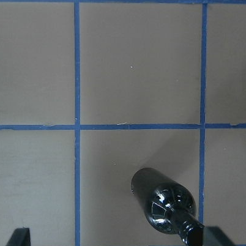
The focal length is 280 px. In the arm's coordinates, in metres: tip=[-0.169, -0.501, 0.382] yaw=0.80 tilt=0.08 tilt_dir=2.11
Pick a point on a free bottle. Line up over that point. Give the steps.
Free bottle: pixel (165, 208)
Spot straight below the gripper: (95, 156)
Error right in the image ~ 0.087 m
Error up in the image ~ -0.049 m
Image right, in the arm's axes = (cos(yaw), sin(yaw)) = (cos(0.80), sin(0.80)) = (0.697, 0.717)
Image up, in the arm's axes = (-sin(yaw), cos(yaw)) = (-0.717, 0.697)
Move = error right * image right + error up * image up = 0.087 * (0.697, 0.717) + (-0.049) * (-0.717, 0.697) = (0.096, 0.028) m
New position = tip + move = (-0.169, -0.501) + (0.096, 0.028) = (-0.073, -0.473) m
Distance to move = sqrt(0.096**2 + 0.028**2) = 0.100 m
Lined up before moving (within 0.02 m)? 0.100 >= 0.02, so no
